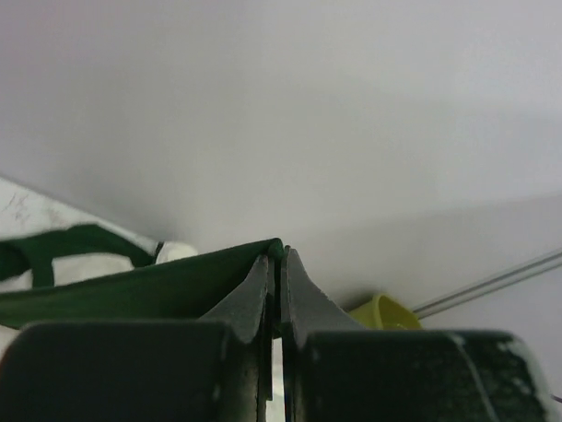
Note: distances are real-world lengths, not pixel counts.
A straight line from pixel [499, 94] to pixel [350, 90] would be 19.8 cm long.
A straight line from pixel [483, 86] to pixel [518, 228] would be 38.4 cm long.
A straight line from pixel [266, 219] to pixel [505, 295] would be 62.0 cm long.
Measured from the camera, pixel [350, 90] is 44.3 cm away.
